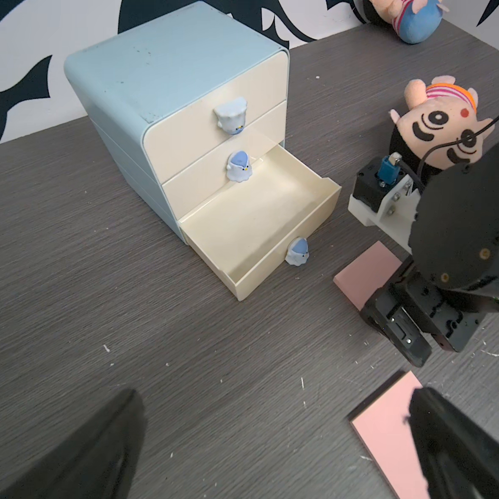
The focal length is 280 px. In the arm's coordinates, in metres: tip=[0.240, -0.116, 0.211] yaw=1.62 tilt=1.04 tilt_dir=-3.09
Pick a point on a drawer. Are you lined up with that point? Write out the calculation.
Drawer: at (186, 134)
Where the gripper would land if it went straight down: (271, 428)
Gap right in the picture ≈ -0.072 m
Gap up in the picture ≈ 0.197 m
Picture right, in the arm's axes = (cos(yaw), sin(yaw)) = (cos(1.62), sin(1.62)) = (-0.049, 0.999)
Picture up, in the arm's axes = (-sin(yaw), cos(yaw)) = (-0.999, -0.049)
Move = gap right × picture right + gap up × picture up = -0.072 × (-0.049, 0.999) + 0.197 × (-0.999, -0.049) = (-0.193, -0.082) m
New position = tip + move = (0.240, -0.116) + (-0.193, -0.082) = (0.047, -0.198) m
Length of the move = √((-0.193)² + (-0.082)²) = 0.210 m
Lined up (within 0.02 m)? 0.210 ≥ 0.02, so no
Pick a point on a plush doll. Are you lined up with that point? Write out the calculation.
Plush doll: at (440, 119)
Where the gripper would land if it went straight down: (271, 428)
Gap right in the picture ≈ 0.206 m
Gap up in the picture ≈ 0.297 m
Picture right, in the arm's axes = (cos(yaw), sin(yaw)) = (cos(1.62), sin(1.62)) = (-0.049, 0.999)
Picture up, in the arm's axes = (-sin(yaw), cos(yaw)) = (-0.999, -0.049)
Move = gap right × picture right + gap up × picture up = 0.206 × (-0.049, 0.999) + 0.297 × (-0.999, -0.049) = (-0.307, 0.191) m
New position = tip + move = (0.240, -0.116) + (-0.307, 0.191) = (-0.067, 0.075) m
Length of the move = √((-0.307)² + 0.191²) = 0.362 m
Lined up (within 0.02 m)? 0.362 ≥ 0.02, so no
